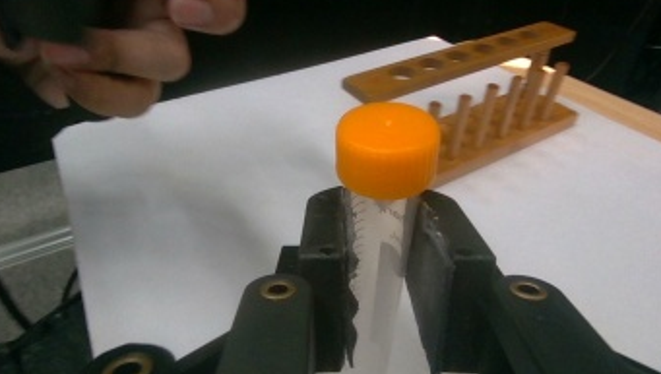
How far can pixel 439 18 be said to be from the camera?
1.51 meters

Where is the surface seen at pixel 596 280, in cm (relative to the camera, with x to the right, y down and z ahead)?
(17.7, 6.2, 27.4)

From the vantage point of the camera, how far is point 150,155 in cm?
39.3

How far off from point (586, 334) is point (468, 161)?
1.013 ft

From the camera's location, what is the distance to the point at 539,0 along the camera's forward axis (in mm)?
1334

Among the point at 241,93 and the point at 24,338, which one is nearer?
the point at 24,338

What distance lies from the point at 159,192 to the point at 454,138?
24.8 centimetres

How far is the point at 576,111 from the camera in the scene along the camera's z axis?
0.45 meters

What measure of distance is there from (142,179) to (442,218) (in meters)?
0.34

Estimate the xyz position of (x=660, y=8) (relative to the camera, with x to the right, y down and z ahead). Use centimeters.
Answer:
(102.1, -55.2, 130.4)

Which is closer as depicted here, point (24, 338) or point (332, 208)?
point (332, 208)

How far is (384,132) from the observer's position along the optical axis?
0.07 meters

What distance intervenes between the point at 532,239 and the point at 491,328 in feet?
0.86

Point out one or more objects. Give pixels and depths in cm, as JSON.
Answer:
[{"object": "orange-capped tube", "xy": [375, 262], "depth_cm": 8.5}]

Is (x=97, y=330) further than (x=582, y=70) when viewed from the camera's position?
No

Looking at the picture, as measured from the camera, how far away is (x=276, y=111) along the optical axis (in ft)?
1.49

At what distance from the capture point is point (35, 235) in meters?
1.24

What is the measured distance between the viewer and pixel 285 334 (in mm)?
60
